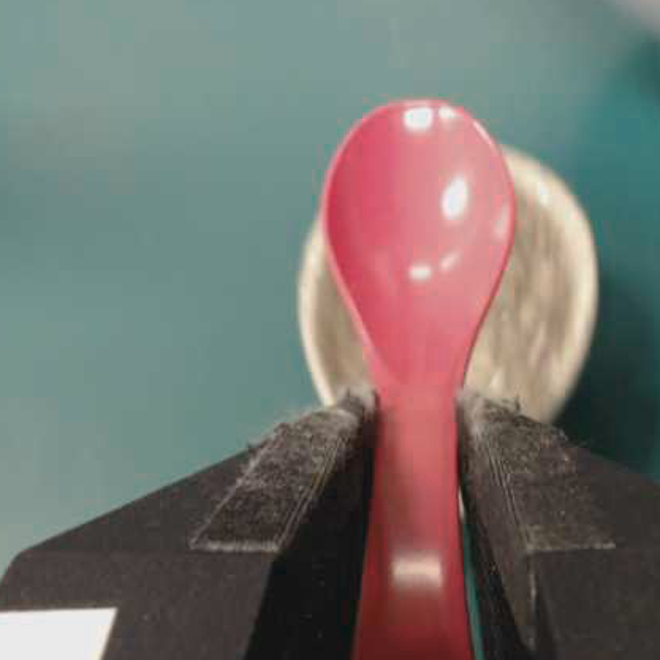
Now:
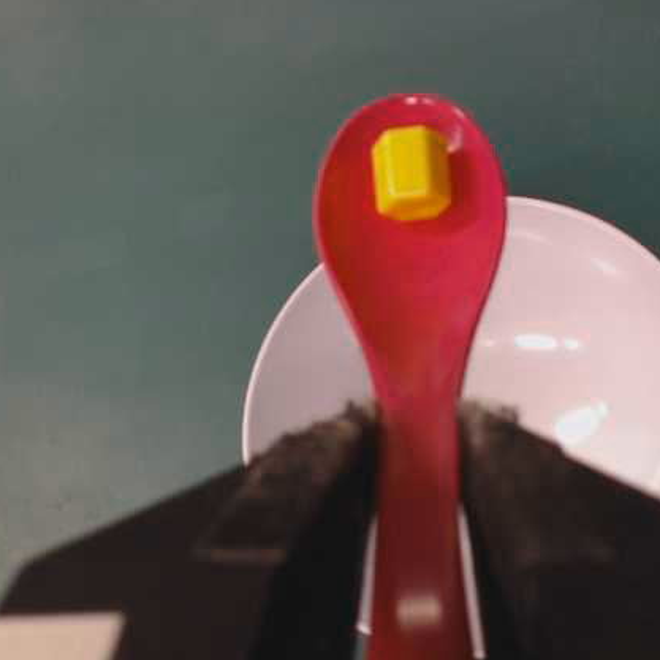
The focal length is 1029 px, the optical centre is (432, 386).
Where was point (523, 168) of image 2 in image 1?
out of view
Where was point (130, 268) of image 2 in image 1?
out of view
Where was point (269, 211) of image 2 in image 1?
out of view
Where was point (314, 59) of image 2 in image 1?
out of view
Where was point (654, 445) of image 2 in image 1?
out of view
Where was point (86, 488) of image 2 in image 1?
[246, 44]
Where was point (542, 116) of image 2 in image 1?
out of view
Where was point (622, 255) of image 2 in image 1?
out of view
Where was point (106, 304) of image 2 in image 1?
out of view
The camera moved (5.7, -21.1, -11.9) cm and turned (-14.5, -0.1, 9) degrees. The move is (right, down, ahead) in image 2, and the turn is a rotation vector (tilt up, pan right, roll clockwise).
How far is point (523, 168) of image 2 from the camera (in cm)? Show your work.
Same point in image 1: out of view, so can't triangulate
Estimated depth: about 41.4 cm
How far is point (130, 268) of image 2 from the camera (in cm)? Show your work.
Same point in image 1: out of view, so can't triangulate
Estimated depth: about 43.3 cm
